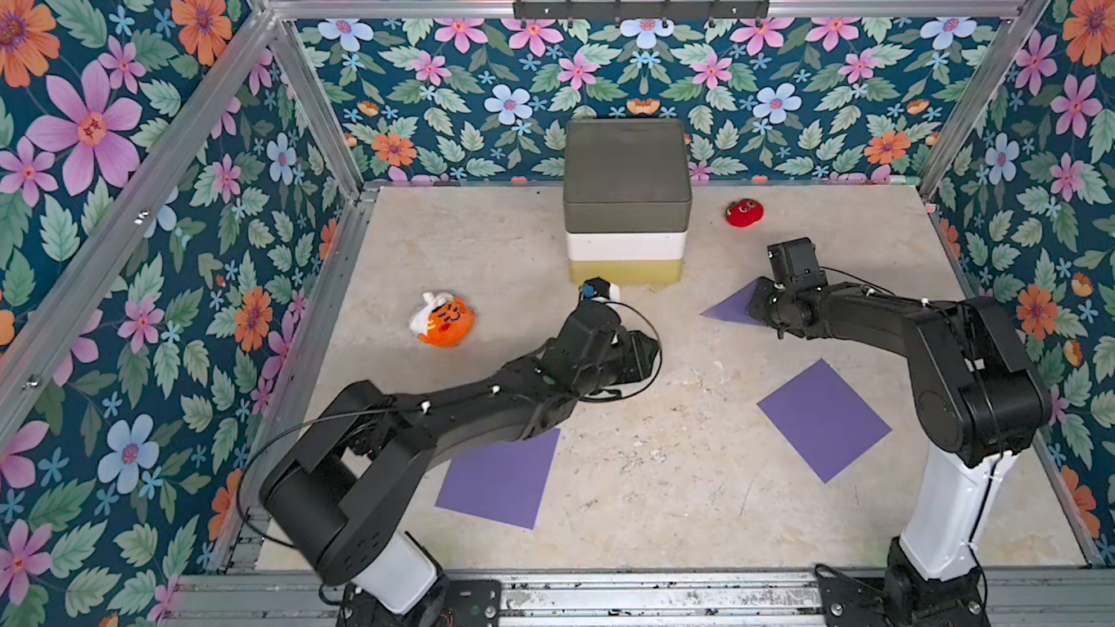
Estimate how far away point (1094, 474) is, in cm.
85.7
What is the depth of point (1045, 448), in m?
0.937
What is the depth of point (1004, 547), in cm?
81.2
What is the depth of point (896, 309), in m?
0.624
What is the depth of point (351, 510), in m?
0.444
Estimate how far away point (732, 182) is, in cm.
126.0
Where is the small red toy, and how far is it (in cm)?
(742, 214), 113.8 cm
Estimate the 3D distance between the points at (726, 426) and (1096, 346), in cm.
53.4
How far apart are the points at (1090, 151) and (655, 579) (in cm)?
84.7
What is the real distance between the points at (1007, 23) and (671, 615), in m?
1.021
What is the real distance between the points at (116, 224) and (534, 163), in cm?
70.4
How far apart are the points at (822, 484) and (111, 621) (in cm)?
89.0
